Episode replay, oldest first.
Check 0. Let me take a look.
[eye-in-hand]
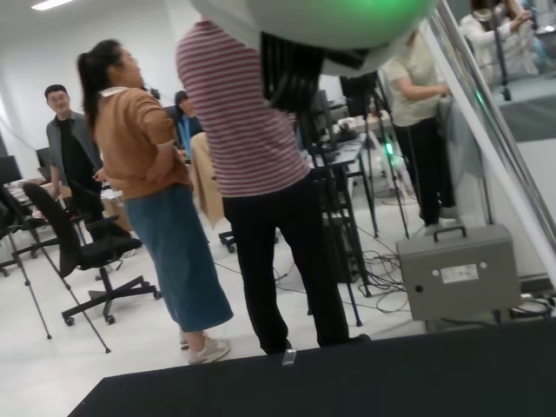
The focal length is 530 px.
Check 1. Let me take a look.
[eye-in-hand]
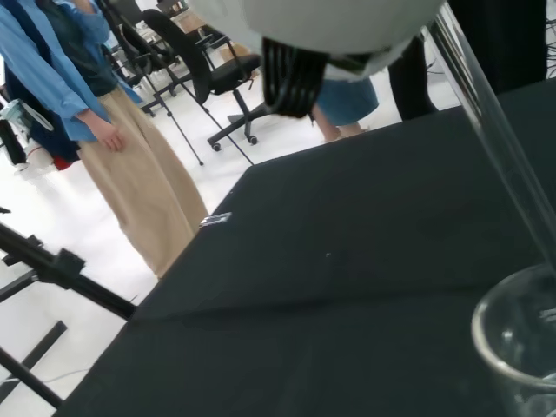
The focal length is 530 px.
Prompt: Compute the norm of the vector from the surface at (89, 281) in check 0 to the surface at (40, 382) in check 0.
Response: ~169 centimetres

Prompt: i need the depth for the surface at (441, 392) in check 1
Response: ~32 centimetres

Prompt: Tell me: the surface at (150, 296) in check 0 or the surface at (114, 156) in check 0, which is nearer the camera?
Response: the surface at (114, 156) in check 0

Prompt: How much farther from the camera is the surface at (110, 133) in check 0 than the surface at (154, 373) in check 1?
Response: 161 centimetres

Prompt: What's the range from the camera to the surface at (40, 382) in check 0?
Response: ~280 centimetres

